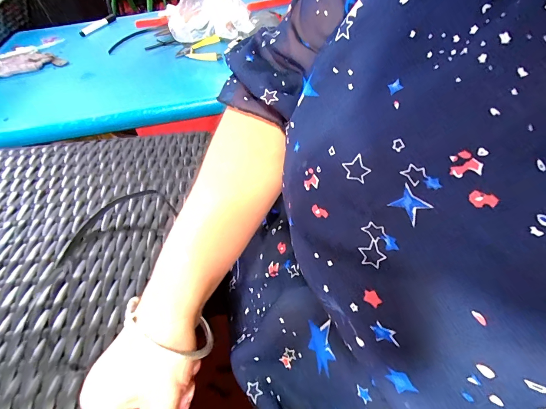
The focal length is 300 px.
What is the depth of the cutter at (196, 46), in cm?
73.3
